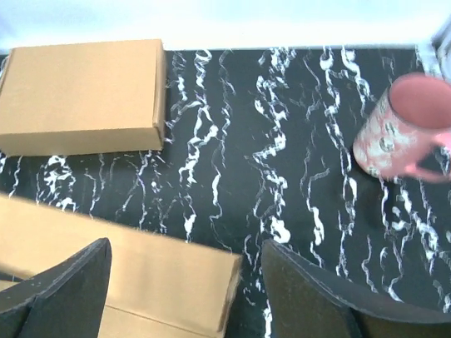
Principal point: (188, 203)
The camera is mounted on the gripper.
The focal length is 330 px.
What is the vector from the point where the gripper's fingertips close together to the pink mug? Camera axes: x right, y down, z forward. Unit: cm. [26.1, -11.5, 22.7]
